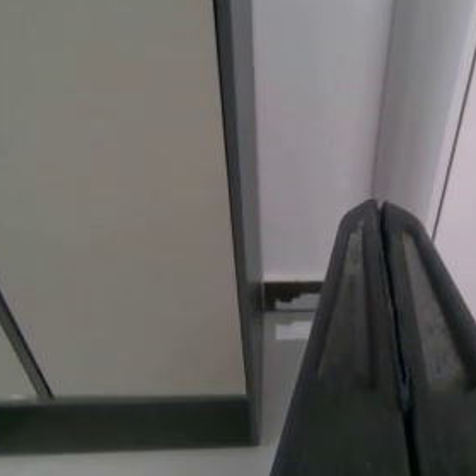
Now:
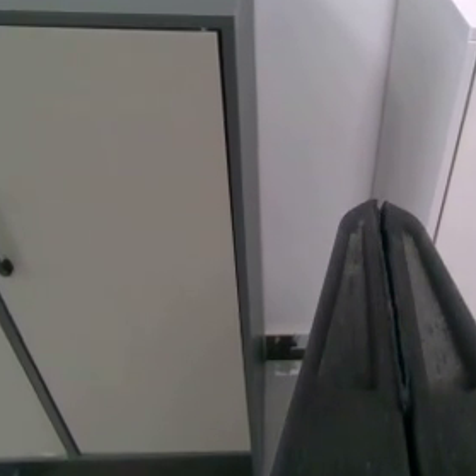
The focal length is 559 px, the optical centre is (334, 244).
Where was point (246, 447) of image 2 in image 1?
[242, 391]
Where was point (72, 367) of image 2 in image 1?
[35, 281]
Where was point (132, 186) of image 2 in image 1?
[97, 28]
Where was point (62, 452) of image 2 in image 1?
[32, 395]
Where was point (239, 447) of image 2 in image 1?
[234, 391]
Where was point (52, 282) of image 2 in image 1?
[5, 163]
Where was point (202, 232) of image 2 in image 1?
[184, 97]
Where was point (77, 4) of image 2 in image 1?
out of view
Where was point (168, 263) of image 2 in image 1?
[143, 138]
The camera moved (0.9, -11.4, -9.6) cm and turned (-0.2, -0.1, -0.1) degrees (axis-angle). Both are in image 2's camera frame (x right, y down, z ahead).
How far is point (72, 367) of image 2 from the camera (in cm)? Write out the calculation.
Match in image 1: (35, 281)
Lens distortion: small
With the camera's turn undone = (35, 281) rotated by (0.2, 0.1, 0.1) degrees = (36, 278)
Shift in y = 278 - 367 = -89 px
Pixels from centre = 278 - 244 = 34 px
Depth = (focal length × move down - pixels from centre × move ahead) / shift = (559 × (-11.4) - 34 × (-9.6)) / (-89) = (-6372.6 - (-326.4)) / (-89) = -6046.2 / (-89) = 67.9 cm
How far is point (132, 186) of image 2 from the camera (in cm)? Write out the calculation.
Match in image 1: (97, 28)
Lens distortion: small
With the camera's turn undone = (97, 28) rotated by (0.2, 0.1, 0.1) degrees = (98, 26)
Shift in y = 26 - 186 = -160 px
Pixels from centre = 26 - 244 = -218 px
Depth = (focal length × move down - pixels from centre × move ahead) / shift = (559 × (-11.4) - (-218) × (-9.6)) / (-160) = (-6372.6 - 2092.8) / (-160) = -8465.4 / (-160) = 52.9 cm
